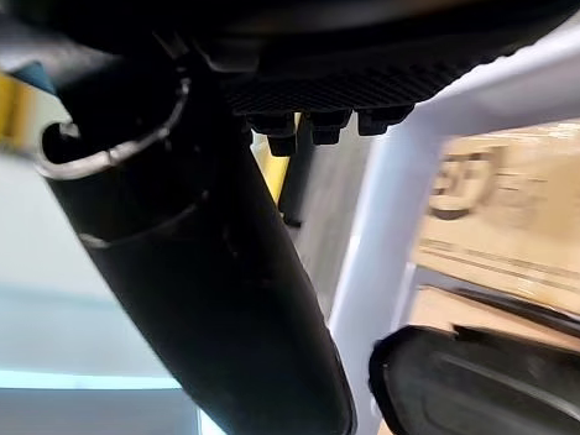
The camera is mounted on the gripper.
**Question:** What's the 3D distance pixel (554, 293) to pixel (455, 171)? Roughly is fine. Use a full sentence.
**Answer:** Going straight from pixel (554, 293) to pixel (455, 171) covers 0.14 meters.

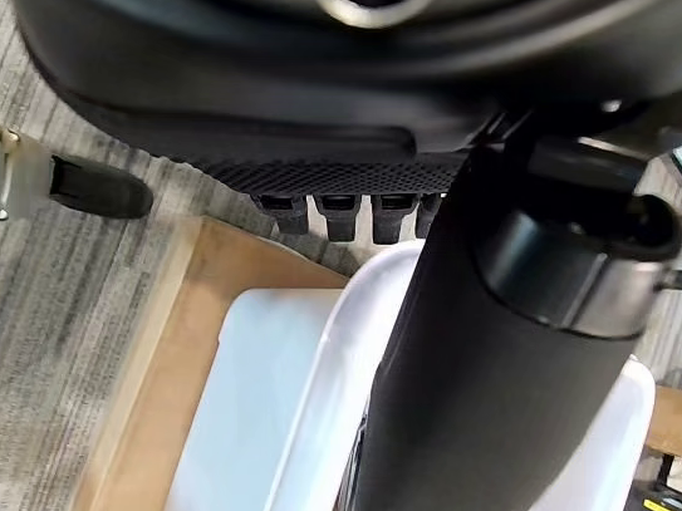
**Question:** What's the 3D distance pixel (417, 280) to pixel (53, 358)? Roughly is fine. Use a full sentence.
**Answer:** Going straight from pixel (417, 280) to pixel (53, 358) covers 0.62 meters.

